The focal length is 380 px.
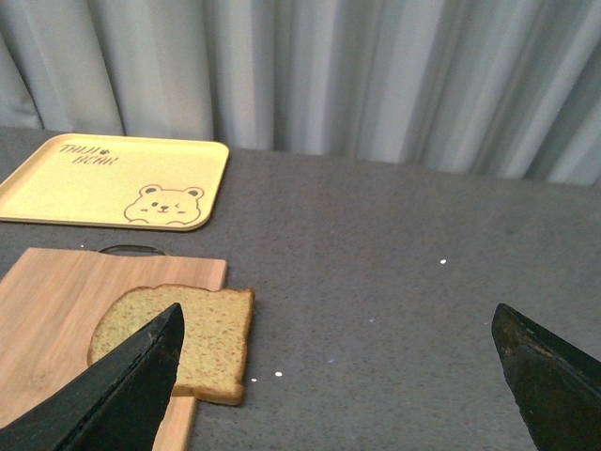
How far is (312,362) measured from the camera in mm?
372

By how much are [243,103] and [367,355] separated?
46.7 centimetres

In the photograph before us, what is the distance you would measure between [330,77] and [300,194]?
0.195 m

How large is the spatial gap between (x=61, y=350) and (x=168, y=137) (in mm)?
436

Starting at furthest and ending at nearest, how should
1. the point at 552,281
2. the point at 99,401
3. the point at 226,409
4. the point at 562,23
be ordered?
the point at 562,23, the point at 552,281, the point at 226,409, the point at 99,401

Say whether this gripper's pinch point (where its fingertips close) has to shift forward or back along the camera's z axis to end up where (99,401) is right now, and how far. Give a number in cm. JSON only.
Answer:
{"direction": "back", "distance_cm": 3.5}

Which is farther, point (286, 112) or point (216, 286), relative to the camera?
point (286, 112)

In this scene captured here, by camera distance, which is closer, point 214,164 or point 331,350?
point 331,350

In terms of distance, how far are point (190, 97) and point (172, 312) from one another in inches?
24.29

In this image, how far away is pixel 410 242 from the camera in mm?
518

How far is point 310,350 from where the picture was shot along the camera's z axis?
1.254ft

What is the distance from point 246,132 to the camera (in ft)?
2.243

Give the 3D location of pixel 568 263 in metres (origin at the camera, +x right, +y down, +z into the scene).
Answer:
(0.364, 0.046, 0.504)

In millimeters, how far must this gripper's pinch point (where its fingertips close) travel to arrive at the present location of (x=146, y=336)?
46

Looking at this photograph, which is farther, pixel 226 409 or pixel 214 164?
pixel 214 164

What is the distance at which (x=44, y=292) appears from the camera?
397mm

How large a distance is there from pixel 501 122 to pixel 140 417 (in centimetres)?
72.7

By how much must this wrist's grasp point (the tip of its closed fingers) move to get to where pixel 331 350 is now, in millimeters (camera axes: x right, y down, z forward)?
(24, 102, 283)

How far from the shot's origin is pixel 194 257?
0.472 m

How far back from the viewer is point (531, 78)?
0.598 m

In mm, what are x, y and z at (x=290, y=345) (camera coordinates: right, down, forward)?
(-11, 119, 386)

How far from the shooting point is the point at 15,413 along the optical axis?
0.306 m

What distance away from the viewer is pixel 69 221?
496mm

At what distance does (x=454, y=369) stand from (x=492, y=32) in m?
0.484

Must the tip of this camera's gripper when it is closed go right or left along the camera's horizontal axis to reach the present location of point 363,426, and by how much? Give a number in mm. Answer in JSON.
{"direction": "right", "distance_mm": 48}

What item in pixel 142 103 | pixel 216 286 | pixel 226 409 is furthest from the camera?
pixel 142 103

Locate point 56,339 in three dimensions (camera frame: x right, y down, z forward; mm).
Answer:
(-235, 106, 357)
